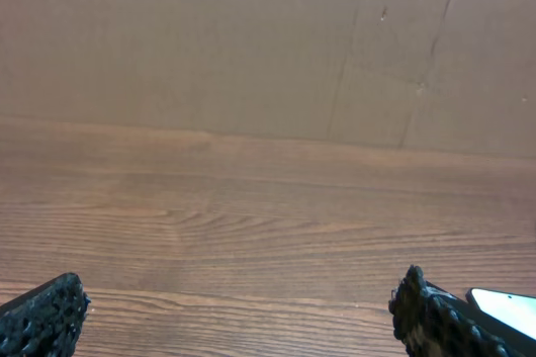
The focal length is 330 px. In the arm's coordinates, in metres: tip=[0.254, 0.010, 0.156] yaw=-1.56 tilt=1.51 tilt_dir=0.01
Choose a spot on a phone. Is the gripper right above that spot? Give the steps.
Phone: pixel (519, 308)
Spot straight below the gripper: below the image
Error right in the image ≈ 0.271 m
Error up in the image ≈ 0.137 m
Image right, in the arm's axes = (cos(yaw), sin(yaw)) = (cos(-1.56), sin(-1.56)) = (0.011, -1.000)
Image up, in the arm's axes = (-sin(yaw), cos(yaw)) = (1.000, 0.011)
Move = error right * image right + error up * image up = 0.271 * (0.011, -1.000) + 0.137 * (1.000, 0.011) = (0.140, -0.269) m
Target = tip + move = (0.254, 0.010) + (0.140, -0.269) = (0.394, -0.259) m
Length of the move = sqrt(0.140^2 + (-0.269)^2) = 0.303 m
Lined up (within 0.02 m)? 0.303 >= 0.02, so no
